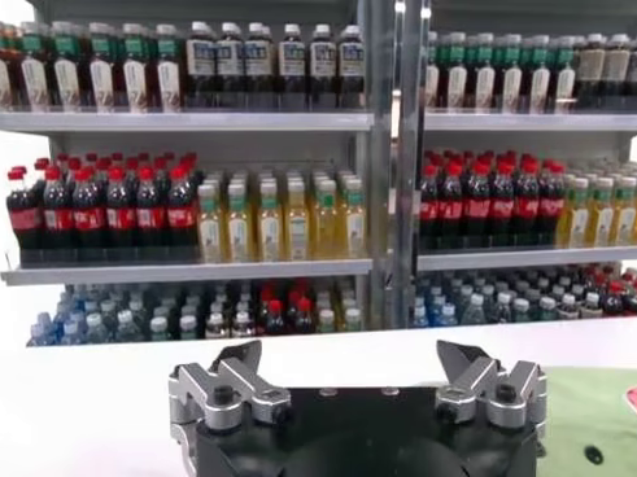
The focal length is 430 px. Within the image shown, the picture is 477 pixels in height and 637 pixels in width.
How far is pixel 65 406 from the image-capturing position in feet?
1.419

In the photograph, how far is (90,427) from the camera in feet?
1.324

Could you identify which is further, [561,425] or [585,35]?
[585,35]

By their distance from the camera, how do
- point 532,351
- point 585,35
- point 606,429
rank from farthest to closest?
point 585,35, point 532,351, point 606,429

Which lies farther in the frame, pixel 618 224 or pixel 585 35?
pixel 585 35

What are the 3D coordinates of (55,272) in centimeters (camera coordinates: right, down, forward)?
(-62.9, 8.2, 102.3)

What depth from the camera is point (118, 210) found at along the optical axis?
3.346 feet

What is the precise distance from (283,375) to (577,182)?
3.395 feet

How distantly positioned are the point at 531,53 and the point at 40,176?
125.6 centimetres

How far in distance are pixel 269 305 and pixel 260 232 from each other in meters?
0.200

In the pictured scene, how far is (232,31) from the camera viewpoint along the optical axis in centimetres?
97.9

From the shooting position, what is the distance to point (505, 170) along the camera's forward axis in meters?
1.114

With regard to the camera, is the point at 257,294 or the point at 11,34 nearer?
the point at 11,34

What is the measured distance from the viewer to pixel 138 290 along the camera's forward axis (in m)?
1.233

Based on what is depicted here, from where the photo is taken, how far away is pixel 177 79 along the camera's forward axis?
98.2 cm

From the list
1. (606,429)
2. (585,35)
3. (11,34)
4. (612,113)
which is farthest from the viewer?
(585,35)

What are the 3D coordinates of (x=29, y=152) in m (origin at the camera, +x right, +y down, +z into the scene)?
(-0.956, -0.284, 1.418)

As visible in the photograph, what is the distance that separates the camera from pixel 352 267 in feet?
3.577

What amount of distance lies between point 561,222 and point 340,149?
684mm

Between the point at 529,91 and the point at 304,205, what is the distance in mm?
660

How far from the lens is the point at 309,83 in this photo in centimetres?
104.4

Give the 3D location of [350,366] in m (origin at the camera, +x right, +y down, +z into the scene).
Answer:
(0.038, 0.151, 0.500)

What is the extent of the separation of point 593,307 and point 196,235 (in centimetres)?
111.3
